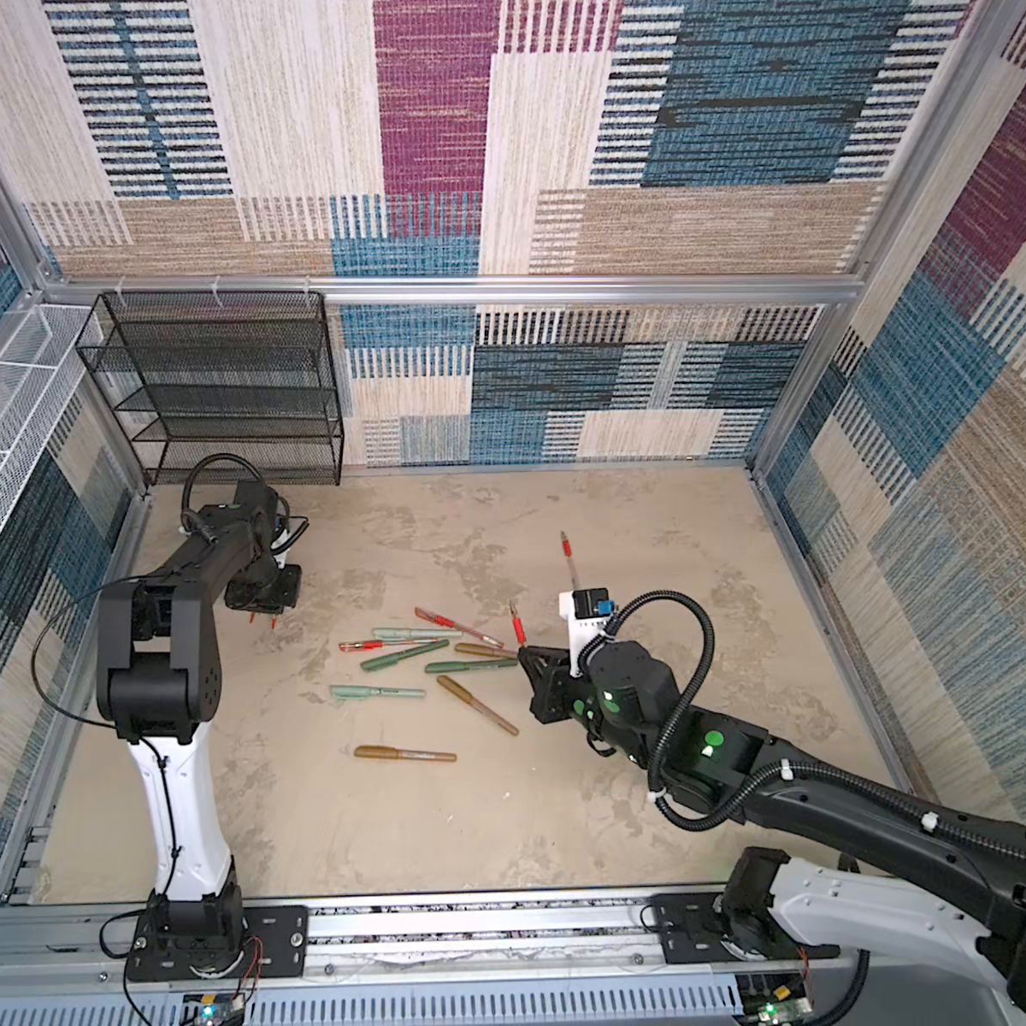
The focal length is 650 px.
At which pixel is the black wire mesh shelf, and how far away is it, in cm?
(208, 387), 111.1 cm
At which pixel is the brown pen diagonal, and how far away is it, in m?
(470, 699), 0.928 m
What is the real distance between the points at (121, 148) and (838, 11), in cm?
85.0
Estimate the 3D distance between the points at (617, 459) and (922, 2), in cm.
72.4
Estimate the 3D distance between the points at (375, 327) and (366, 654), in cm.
51.8
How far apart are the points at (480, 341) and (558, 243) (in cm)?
19.5
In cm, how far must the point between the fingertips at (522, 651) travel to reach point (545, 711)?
11.0
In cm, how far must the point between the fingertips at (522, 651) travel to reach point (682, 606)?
20.9
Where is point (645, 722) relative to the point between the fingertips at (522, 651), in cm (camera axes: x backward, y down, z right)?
19.9, 2.7, 8.2
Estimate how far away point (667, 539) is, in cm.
111.9
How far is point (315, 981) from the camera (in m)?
0.73
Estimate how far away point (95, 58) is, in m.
0.74
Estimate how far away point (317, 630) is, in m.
1.01
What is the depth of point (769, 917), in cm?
63.9
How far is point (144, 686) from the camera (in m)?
0.56
